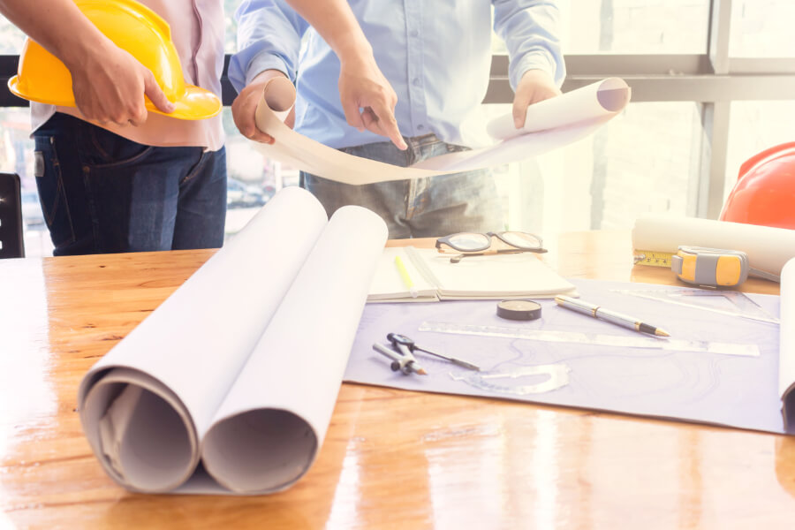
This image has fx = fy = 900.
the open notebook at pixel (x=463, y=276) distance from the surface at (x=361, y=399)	30.6 centimeters
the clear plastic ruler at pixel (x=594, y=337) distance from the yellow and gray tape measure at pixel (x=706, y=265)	23.9 centimeters
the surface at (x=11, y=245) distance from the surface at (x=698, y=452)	103.0 centimeters
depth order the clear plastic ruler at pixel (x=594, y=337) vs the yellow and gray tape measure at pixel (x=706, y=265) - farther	The yellow and gray tape measure
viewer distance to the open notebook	100.5 centimeters
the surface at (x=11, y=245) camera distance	131.0 centimeters
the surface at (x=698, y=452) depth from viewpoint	66.0 centimeters
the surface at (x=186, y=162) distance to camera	131.6 centimeters
